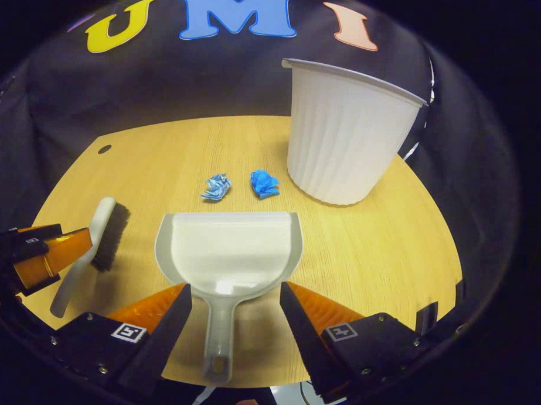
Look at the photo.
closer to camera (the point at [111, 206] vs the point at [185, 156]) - the point at [111, 206]
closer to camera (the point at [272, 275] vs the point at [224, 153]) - the point at [272, 275]
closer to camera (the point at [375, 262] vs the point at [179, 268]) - the point at [179, 268]
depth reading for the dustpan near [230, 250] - 0.252 meters
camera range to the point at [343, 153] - 0.238 meters
